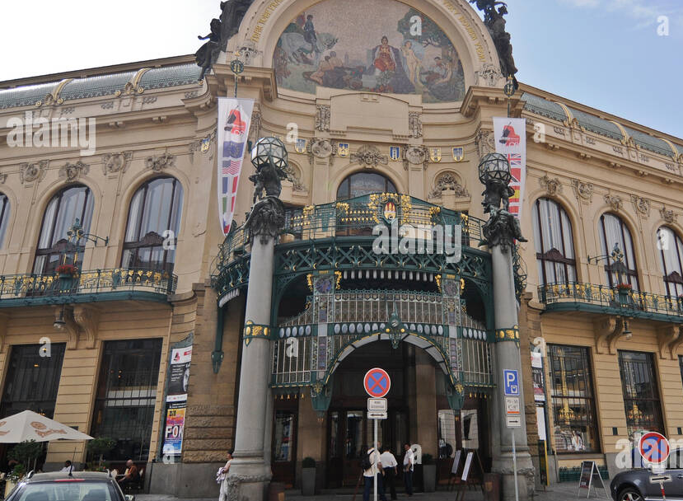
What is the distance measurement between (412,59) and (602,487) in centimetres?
1920

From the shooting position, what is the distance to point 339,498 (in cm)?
1636

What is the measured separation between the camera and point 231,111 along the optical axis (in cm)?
2193

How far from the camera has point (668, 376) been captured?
2282 cm

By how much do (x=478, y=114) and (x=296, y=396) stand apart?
1408 centimetres

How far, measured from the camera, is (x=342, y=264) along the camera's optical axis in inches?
617

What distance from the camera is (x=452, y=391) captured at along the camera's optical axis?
47.7ft

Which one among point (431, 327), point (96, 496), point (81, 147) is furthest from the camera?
point (81, 147)

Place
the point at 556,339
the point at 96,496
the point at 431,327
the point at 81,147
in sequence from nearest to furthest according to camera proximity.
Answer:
1. the point at 96,496
2. the point at 431,327
3. the point at 556,339
4. the point at 81,147

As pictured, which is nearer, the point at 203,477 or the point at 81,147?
the point at 203,477

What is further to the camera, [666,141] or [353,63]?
[666,141]

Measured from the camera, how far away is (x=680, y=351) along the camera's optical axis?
77.6 feet

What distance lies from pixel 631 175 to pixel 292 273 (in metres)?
20.2

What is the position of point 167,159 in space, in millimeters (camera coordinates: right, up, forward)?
(-7154, 3775, 24046)

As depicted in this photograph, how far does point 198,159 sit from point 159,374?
339 inches

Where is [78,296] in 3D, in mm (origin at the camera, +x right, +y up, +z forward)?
(-9438, -1728, 21032)

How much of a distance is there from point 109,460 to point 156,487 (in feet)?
9.39

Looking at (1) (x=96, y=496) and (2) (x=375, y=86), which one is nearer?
(1) (x=96, y=496)

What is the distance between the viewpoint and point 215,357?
1866 cm

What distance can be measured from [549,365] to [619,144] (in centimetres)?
1340

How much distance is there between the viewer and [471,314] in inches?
764

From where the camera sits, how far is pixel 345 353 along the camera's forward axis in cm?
1482

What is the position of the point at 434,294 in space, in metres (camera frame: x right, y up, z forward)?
(2.77, -1.30, 15.47)
